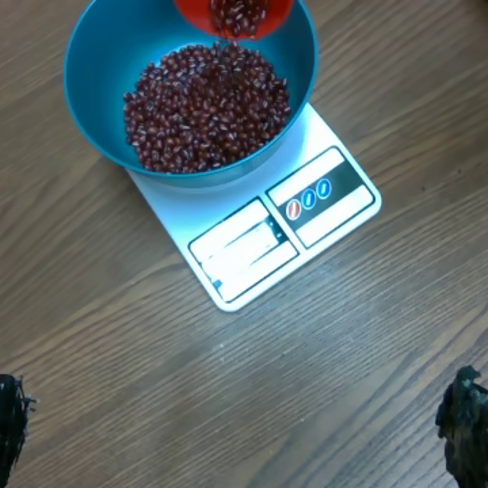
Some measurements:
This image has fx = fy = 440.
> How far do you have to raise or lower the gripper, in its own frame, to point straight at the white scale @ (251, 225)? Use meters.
Shift 0.065 meters down.
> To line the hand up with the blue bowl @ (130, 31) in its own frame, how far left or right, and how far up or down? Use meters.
Move the gripper 0.083 meters to the left and 0.071 meters up.
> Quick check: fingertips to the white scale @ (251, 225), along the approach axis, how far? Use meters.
About 0.243 meters along the axis.
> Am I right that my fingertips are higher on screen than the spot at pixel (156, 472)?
Yes.
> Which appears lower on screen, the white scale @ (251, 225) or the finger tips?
The finger tips are lower in the frame.
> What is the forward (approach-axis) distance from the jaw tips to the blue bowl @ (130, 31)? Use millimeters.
Roughly 301 millimeters.
